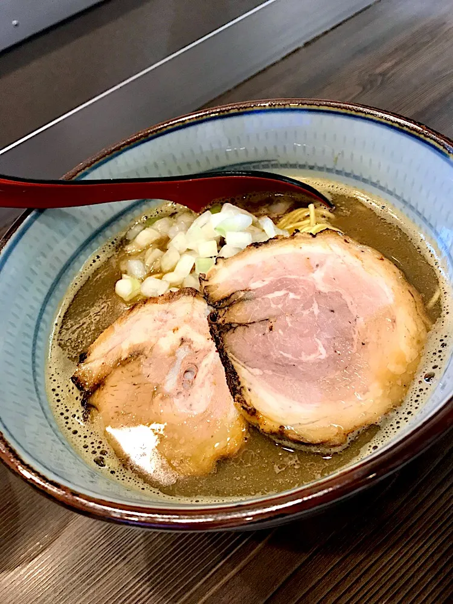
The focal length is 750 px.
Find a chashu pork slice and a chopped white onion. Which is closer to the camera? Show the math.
Chashu pork slice: pixel (315, 335), depth ≈ 30.1 cm
Chopped white onion: pixel (234, 223), depth ≈ 34.3 cm
Depths: 30.1 < 34.3
Answer: chashu pork slice
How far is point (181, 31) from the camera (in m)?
0.46
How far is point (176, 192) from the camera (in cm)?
35.3
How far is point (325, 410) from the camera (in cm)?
28.7
